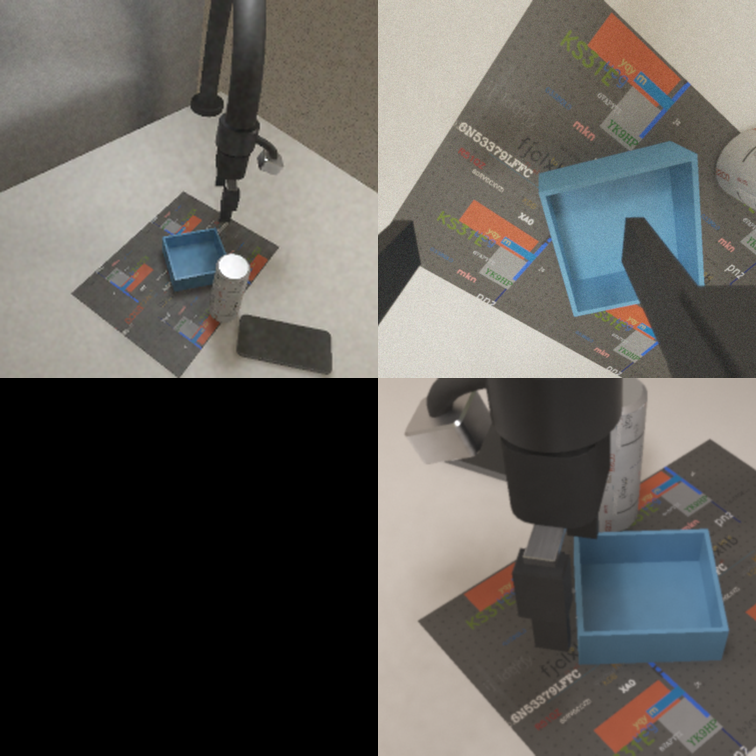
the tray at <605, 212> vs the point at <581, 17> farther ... The tray at <605, 212>.
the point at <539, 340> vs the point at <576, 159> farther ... The point at <539, 340>.
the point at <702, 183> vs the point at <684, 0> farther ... The point at <702, 183>.
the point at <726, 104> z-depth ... 21 cm.
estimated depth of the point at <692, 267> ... 22 cm.
